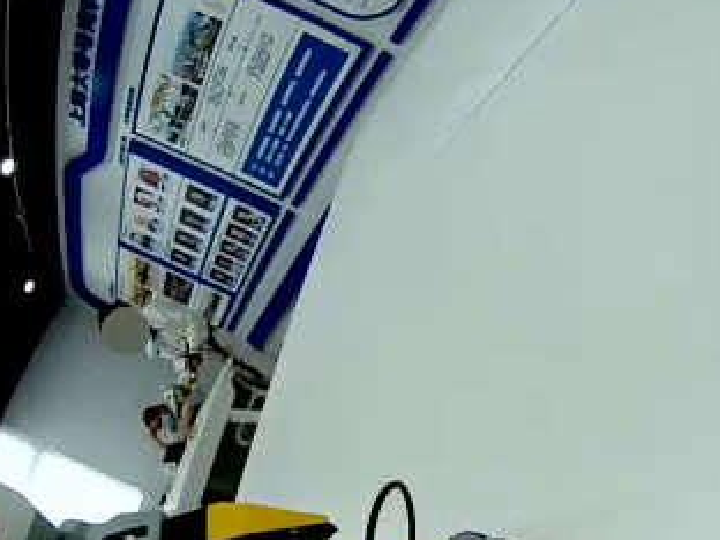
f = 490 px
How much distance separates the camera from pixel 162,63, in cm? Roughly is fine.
Roughly 230 centimeters from the viewpoint.
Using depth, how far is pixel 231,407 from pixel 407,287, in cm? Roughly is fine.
About 184 centimeters apart.
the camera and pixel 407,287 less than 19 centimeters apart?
no
